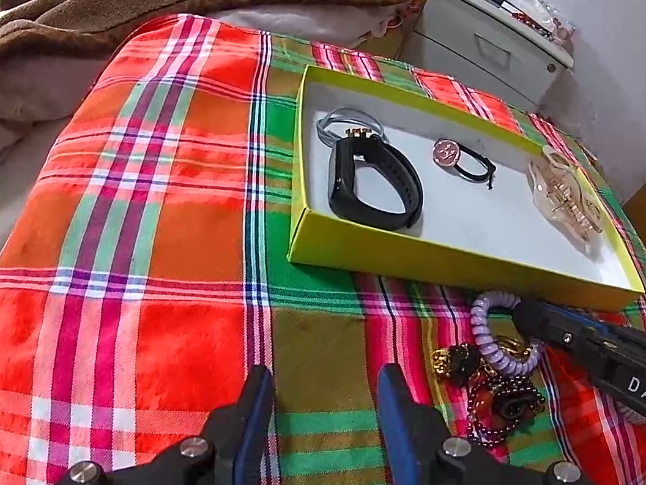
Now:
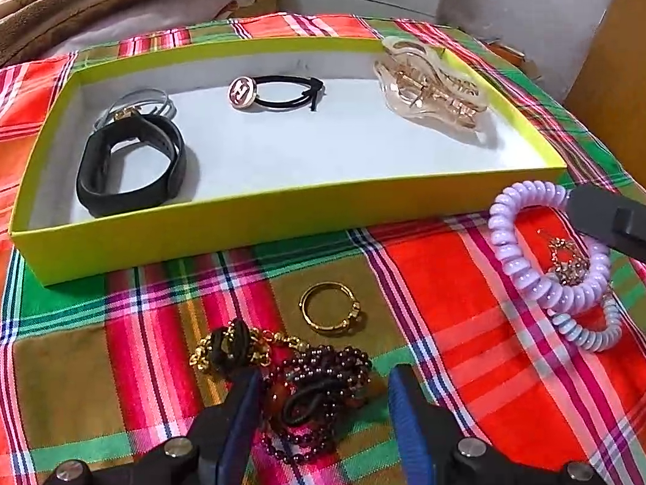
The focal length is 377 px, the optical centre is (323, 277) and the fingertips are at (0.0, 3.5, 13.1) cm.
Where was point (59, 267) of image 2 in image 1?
[319, 252]
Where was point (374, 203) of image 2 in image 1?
[531, 283]
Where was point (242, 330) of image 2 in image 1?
[476, 352]
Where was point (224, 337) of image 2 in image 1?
[457, 353]
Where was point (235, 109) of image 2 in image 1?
[437, 164]
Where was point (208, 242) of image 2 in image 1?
[430, 274]
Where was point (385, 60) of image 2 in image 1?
[540, 164]
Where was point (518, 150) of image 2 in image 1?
[613, 269]
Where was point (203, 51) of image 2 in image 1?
[409, 98]
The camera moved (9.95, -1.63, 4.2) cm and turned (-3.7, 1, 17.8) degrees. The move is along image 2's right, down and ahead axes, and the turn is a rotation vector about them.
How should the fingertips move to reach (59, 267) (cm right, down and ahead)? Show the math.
Match in image 1: (319, 252)
Lens distortion: too large to triangulate
Estimated depth ~ 12.5 cm
Right of the camera ~ -10.6 cm
Down from the camera ~ -0.4 cm
Offset = (right, down, depth) - fingertips = (-10.6, -0.4, 12.5) - (0.0, 3.5, 13.1) = (-10.6, -3.9, -0.6) cm
Between the fingers? no
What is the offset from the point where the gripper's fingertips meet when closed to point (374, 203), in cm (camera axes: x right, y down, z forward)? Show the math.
Match in image 1: (531, 283)
Lens distortion: too large to triangulate
Estimated depth ~ 15.3 cm
Right of the camera = (x - centre x) * depth / focal length = (374 - 323) * 15.3 / 377 = 2.1 cm
Down from the camera = (y - centre y) * depth / focal length = (203 - 277) * 15.3 / 377 = -3.0 cm
Offset = (right, down, depth) - fingertips = (2.1, -3.0, 15.3) - (0.0, 3.5, 13.1) = (2.1, -6.5, 2.2) cm
Between the fingers? no
